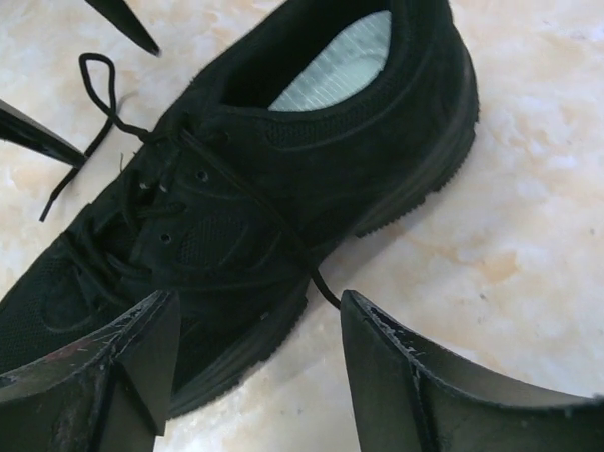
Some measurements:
**Question:** Can you confirm whether the shoe located at (311, 135) is to the right of the gripper?
**Answer:** Yes

**Question:** Toward the shoe located at (311, 135), does the smooth pale insole located at (349, 62) need to move up or down in the image?
**Answer:** Down

**Question:** Answer left or right: which side of the smooth pale insole located at (349, 62) is the hand on in the photo?
**Answer:** Left

